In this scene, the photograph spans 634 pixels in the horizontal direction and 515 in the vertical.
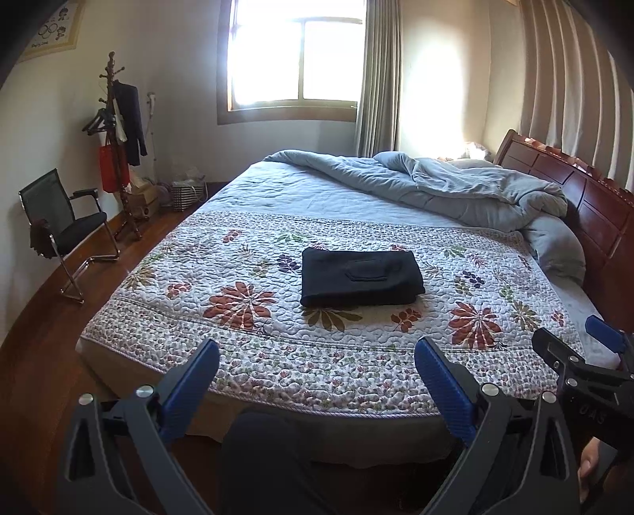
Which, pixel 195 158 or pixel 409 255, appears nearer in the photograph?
pixel 409 255

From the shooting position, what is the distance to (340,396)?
1.341 ft

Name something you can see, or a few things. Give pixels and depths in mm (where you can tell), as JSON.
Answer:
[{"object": "window", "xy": [297, 56]}, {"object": "wooden headboard", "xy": [594, 198]}, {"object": "coat stand", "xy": [117, 149]}, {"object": "floral quilt", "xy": [277, 341], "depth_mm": 510}, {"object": "crumpled blue-grey duvet", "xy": [456, 186], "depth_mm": 1033}, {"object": "black chair", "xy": [63, 226]}]

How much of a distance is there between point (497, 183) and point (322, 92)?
5.974ft

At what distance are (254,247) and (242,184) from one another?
2.414 feet

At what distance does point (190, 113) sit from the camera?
1.948m

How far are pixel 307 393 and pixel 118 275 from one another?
1781 mm

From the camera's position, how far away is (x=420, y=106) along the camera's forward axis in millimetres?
1720

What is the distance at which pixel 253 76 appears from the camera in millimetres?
1821

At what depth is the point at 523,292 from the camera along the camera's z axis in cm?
62.2

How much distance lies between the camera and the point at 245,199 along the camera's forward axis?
1184 millimetres

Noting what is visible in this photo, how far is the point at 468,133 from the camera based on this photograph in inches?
71.62

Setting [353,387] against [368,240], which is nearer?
[353,387]

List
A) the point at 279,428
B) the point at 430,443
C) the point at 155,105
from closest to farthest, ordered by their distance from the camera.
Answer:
the point at 279,428 → the point at 430,443 → the point at 155,105

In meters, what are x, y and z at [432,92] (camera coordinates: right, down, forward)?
(1.087, -1.664, 1.629)

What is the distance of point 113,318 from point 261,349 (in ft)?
1.461

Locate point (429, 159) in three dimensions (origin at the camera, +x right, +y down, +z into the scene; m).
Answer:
(0.750, -0.731, 1.365)

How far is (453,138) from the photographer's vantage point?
1.861 metres
